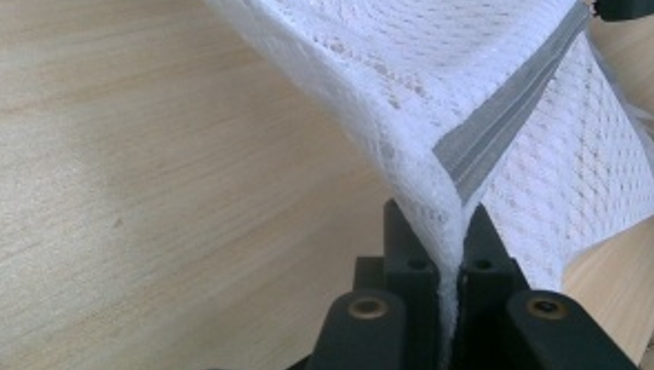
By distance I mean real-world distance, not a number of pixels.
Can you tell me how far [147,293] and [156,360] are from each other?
0.015 m

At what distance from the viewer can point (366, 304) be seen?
73mm

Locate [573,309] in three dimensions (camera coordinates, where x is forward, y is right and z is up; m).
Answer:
(0.067, 0.036, -0.018)

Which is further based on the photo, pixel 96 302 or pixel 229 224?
pixel 229 224

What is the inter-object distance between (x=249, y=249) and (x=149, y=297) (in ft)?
0.091

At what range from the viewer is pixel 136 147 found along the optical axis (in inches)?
4.92

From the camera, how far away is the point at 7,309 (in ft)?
0.336

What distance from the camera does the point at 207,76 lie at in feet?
0.463

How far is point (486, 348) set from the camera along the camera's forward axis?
7.7 cm

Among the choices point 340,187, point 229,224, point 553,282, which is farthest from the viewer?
point 553,282

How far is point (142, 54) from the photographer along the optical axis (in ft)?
0.438

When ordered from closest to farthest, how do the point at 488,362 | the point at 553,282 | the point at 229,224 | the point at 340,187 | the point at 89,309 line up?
the point at 488,362, the point at 89,309, the point at 229,224, the point at 340,187, the point at 553,282

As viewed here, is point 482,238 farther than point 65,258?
No

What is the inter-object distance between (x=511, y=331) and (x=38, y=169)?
0.103 m

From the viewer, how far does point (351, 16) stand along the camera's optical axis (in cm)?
16.8

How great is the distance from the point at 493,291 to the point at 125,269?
8.3cm

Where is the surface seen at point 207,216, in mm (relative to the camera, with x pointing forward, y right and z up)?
(129, -31, -8)

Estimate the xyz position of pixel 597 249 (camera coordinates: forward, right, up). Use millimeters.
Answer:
(232, 139, -33)

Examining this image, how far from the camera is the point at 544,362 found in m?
0.056

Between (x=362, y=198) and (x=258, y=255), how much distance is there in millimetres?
42

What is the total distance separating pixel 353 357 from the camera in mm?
60
